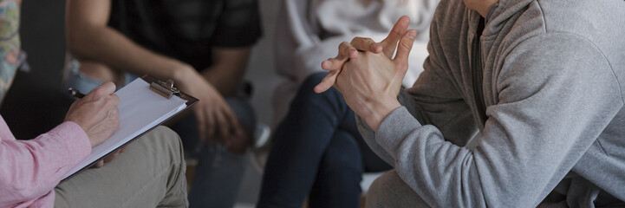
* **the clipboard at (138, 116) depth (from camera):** 1.7m
